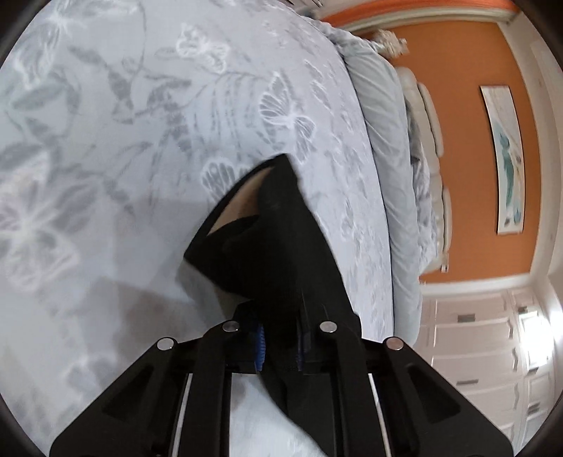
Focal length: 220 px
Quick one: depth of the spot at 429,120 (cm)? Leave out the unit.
127.6
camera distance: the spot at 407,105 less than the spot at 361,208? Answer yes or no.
no
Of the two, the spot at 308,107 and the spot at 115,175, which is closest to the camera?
spot at 115,175
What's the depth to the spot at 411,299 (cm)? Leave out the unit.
93.0
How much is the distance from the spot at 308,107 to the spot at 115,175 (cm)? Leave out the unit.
31.9
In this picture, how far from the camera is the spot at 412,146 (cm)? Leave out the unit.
100.0
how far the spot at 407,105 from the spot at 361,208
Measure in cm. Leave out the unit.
91.5
